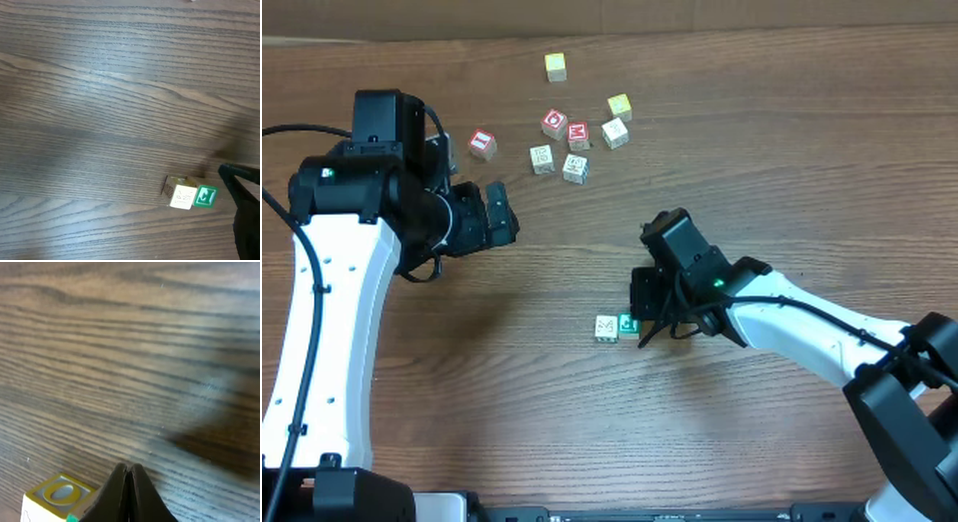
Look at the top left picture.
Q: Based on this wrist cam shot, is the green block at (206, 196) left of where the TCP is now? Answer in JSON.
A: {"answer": false}
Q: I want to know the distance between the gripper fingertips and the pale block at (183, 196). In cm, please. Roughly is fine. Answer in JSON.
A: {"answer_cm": 23}
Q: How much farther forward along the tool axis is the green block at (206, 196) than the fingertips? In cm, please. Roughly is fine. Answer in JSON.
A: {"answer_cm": 16}
